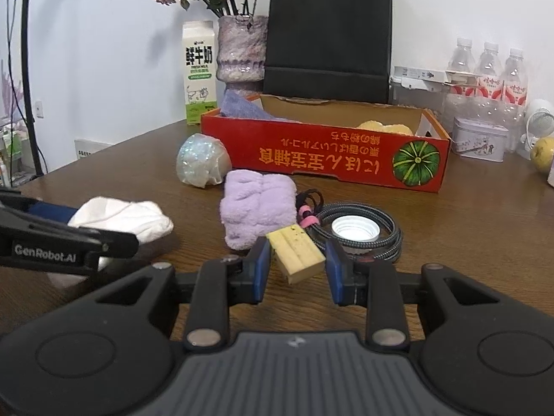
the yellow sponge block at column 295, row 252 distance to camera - 15 centimetres
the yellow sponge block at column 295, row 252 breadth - 2 centimetres
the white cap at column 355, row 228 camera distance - 26 centimetres
